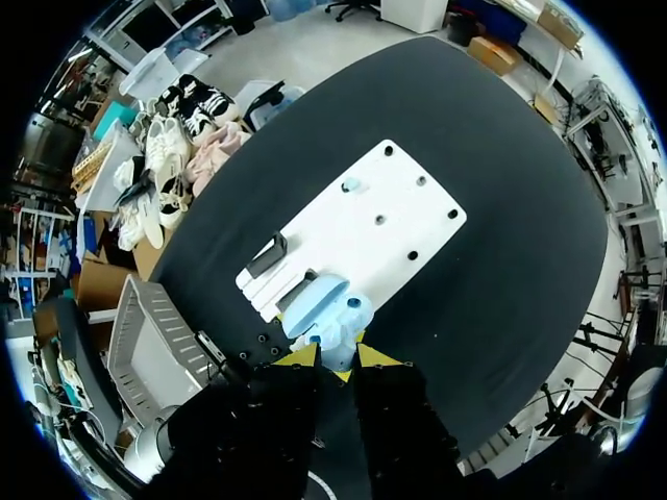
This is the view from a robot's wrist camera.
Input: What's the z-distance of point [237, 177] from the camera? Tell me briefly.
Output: 30.5 centimeters.
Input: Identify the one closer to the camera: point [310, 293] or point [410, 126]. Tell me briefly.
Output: It's point [310, 293].
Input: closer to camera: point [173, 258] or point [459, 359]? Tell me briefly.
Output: Point [459, 359], by the look of it.
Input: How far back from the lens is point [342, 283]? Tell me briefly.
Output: That's 12.7 centimeters.
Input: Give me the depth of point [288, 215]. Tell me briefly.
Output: It's 29.2 centimeters away.
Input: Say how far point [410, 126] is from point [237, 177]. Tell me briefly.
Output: About 28.2 centimeters apart.
